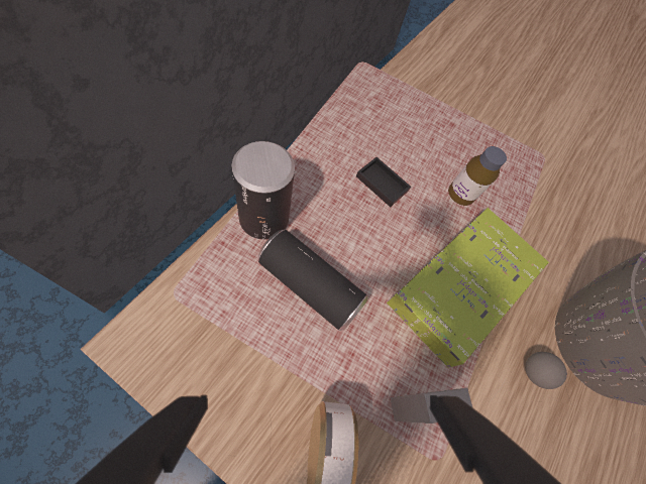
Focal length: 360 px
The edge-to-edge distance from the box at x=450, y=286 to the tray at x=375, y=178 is 9.4 cm.
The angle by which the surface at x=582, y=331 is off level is 81°.
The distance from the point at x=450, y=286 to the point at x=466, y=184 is 15.9 cm.
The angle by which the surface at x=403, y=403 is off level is 90°.
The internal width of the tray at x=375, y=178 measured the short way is 3.6 cm.
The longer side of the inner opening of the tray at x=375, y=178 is 6.3 cm.
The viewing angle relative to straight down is 26°.
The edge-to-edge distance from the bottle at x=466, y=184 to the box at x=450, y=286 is 2.6 cm.
